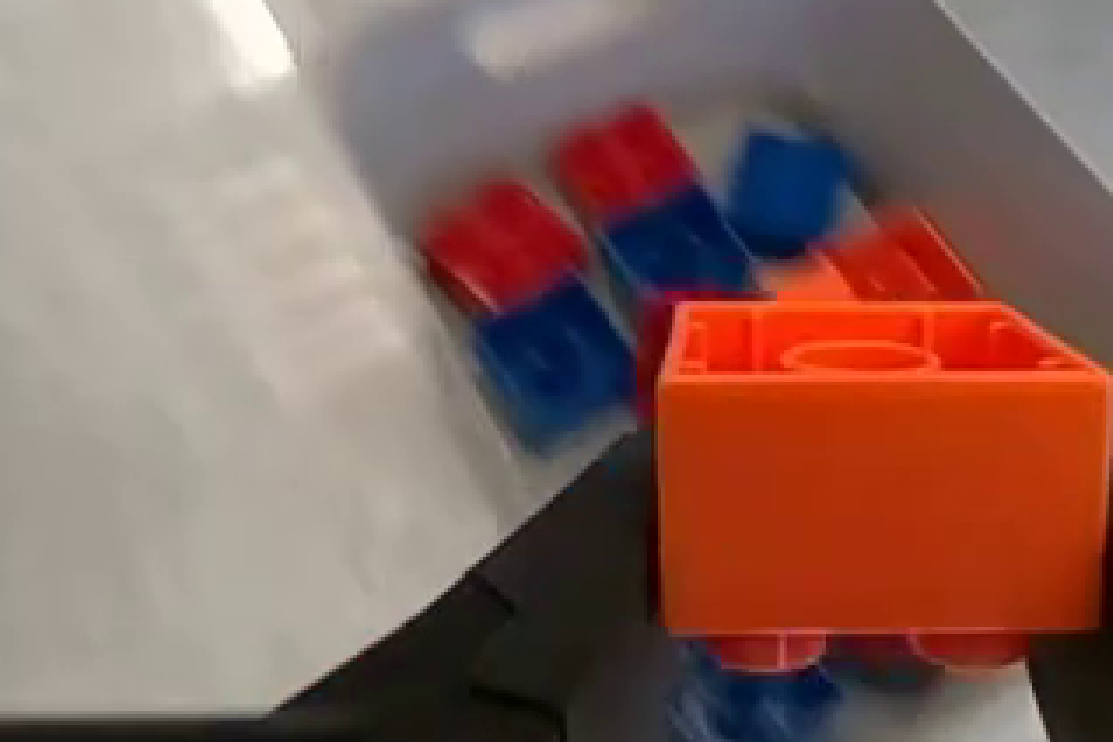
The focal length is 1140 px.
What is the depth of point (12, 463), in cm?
28.3
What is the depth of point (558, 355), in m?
0.26
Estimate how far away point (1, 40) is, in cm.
35.6
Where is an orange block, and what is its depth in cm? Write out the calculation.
Position in the image: (880, 463)
Edge pixels: (660, 478), (1112, 469)
Span in pixels = sqrt((1112 - 660)^2 + (478 - 469)^2) = 452 px
Real span ≈ 3.3 cm
Depth = focal length * real span / span in pixels = 1140 * 3.3 / 452 = 8.3 cm
